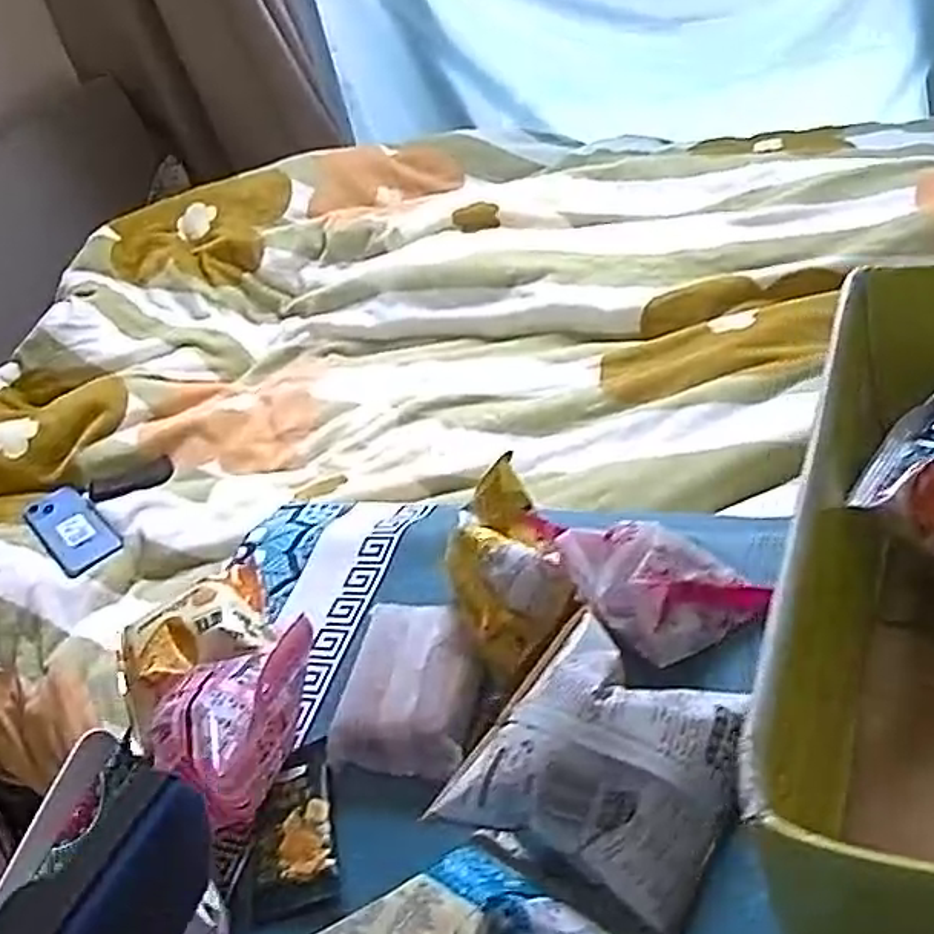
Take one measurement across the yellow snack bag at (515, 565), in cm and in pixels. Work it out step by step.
True span ≈ 5.1 cm
Endpoints: (455, 595), (553, 548)
Span in the image = √((553 − 455)² + (595 − 548)²) = 109 px
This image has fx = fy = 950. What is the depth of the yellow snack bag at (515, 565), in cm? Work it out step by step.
Depth = focal length × true span ÷ span in the image = 950 × 5.1 ÷ 109 = 44.4 cm
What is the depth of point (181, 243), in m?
1.22
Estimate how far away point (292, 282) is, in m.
1.20
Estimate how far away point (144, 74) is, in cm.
135.7
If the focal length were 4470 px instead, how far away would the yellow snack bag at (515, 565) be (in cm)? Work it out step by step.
Depth = focal length × true span ÷ span in the image = 4470 × 5.1 ÷ 109 = 209.1 cm
